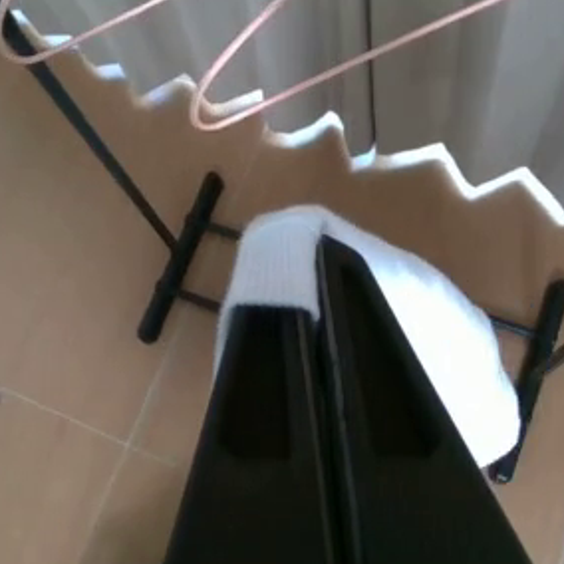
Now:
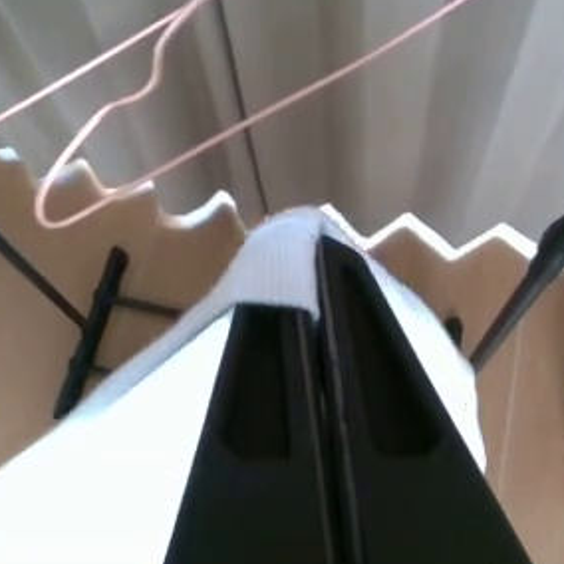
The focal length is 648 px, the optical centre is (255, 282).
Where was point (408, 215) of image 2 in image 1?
[523, 170]
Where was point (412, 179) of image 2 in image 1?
[535, 133]
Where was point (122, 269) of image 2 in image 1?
[216, 194]
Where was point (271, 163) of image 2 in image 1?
[387, 96]
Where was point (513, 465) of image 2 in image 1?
out of view
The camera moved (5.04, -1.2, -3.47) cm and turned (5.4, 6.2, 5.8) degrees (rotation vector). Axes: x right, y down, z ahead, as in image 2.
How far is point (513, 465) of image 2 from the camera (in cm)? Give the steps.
Same point in image 1: out of view, so can't triangulate
Depth ≈ 123.5 cm
